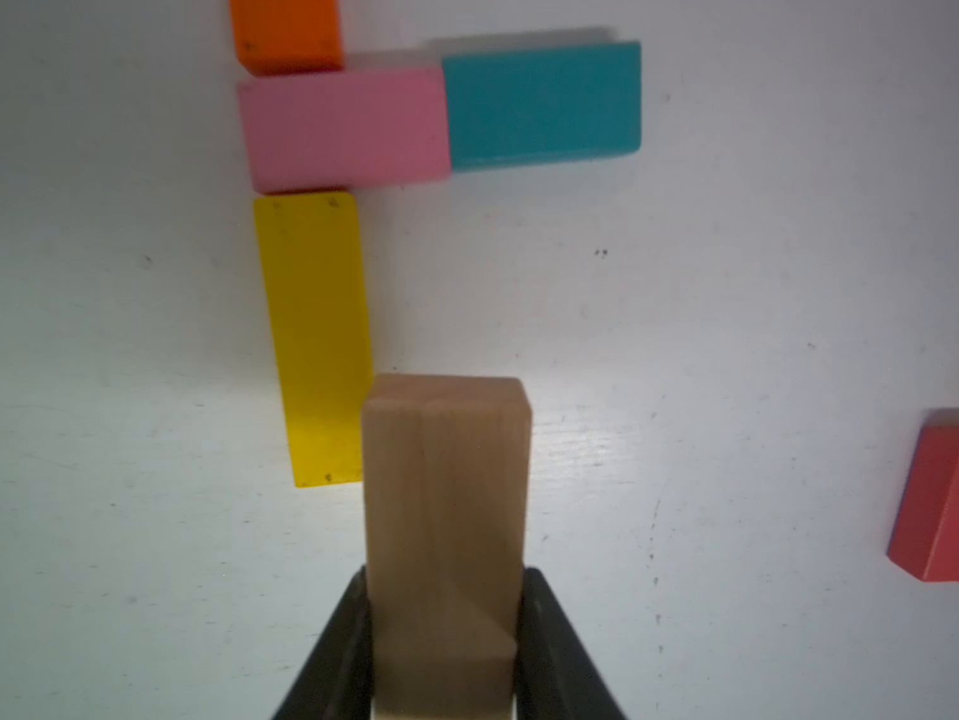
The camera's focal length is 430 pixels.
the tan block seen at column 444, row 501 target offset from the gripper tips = left: 0.00 m, then up: 0.03 m, then back: 0.01 m
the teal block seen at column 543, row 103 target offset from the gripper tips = right: 0.03 m, then up: 0.09 m, then forward: 0.08 m
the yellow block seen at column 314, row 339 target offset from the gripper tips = left: 0.04 m, then up: 0.03 m, then forward: 0.06 m
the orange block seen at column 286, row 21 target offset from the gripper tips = left: 0.05 m, then up: 0.11 m, then forward: 0.08 m
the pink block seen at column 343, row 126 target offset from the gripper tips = left: 0.03 m, then up: 0.09 m, then forward: 0.08 m
